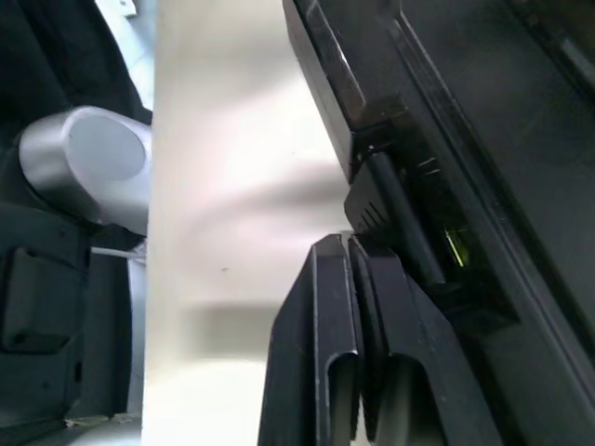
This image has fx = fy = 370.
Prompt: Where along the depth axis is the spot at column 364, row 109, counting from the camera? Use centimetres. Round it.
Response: It's about 8 cm away.

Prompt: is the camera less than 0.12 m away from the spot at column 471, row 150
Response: yep

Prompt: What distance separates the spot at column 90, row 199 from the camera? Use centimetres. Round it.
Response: 28 cm or so.

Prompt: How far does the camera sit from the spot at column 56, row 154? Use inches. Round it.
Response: It's 10 in away.

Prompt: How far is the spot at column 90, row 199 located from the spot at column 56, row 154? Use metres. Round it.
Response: They're about 0.04 m apart.

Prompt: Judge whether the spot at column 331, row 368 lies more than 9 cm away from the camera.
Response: nope

